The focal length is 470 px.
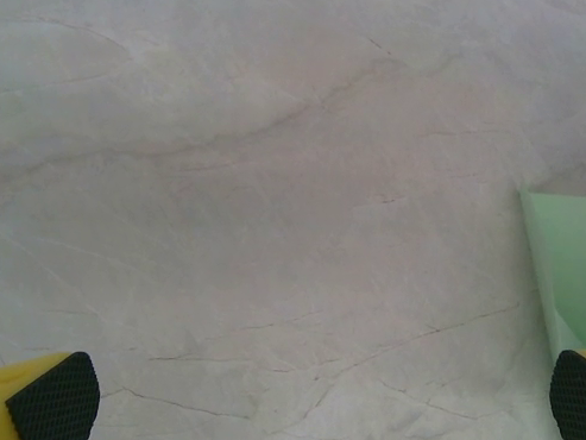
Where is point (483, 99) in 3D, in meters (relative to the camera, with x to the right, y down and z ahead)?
(0.137, -0.087, 0.325)

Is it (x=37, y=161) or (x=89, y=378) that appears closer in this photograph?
(x=89, y=378)

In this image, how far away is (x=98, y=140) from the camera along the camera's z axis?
0.250 meters

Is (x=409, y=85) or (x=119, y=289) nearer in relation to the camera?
(x=119, y=289)

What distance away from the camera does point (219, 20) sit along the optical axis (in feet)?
0.952

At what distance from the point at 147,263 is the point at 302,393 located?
0.101 metres

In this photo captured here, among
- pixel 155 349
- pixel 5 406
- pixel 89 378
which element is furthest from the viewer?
pixel 155 349

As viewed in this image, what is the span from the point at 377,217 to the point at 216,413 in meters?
0.137

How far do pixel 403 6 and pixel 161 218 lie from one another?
0.233 metres

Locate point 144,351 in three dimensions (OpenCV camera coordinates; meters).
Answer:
(-0.070, 0.062, 0.227)

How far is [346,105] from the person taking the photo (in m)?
0.295

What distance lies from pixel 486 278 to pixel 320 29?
0.195 m

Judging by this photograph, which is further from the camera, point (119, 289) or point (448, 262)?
point (448, 262)

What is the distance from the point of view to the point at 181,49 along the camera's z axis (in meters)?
0.278

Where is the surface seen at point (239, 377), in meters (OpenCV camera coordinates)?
(-0.026, 0.077, 0.233)

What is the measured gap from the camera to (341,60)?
0.305 metres

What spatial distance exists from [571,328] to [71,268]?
29.0 centimetres

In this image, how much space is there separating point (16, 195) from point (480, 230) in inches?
10.32

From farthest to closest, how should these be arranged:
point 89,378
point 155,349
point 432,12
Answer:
point 432,12
point 155,349
point 89,378

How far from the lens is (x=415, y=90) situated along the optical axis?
0.312m

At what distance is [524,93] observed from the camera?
1.104 ft

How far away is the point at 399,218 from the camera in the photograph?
0.280 m

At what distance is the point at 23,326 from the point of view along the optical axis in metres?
0.218
